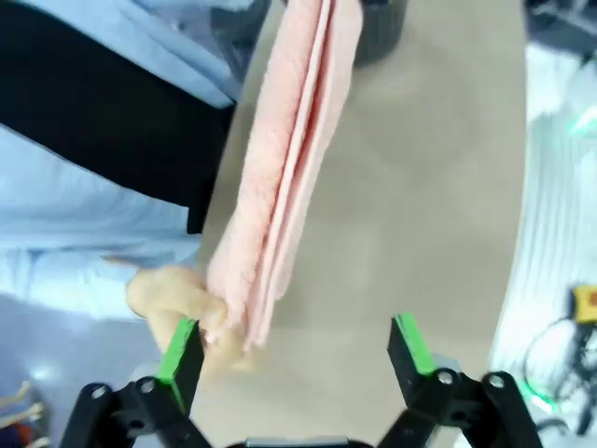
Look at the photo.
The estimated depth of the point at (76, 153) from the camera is 0.394m.
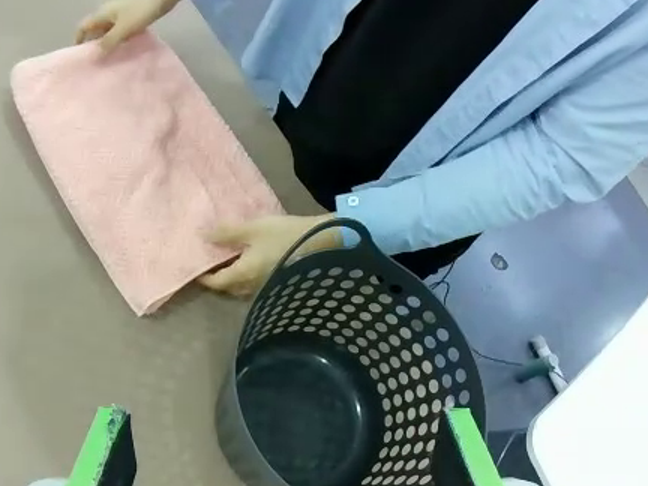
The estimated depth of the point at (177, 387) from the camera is 0.574m.
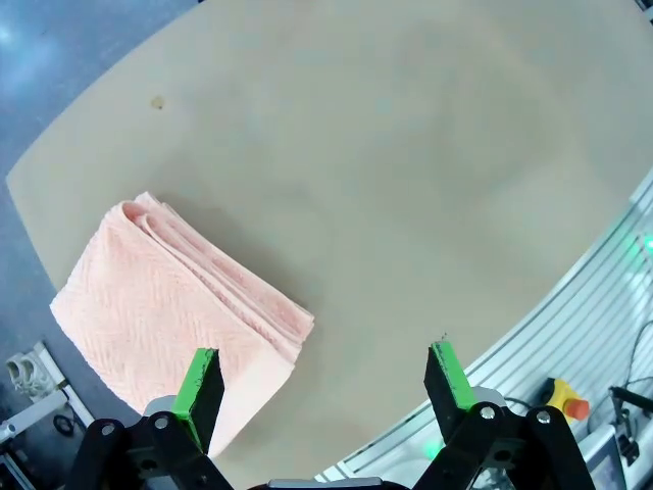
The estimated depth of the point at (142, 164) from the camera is 0.399m.
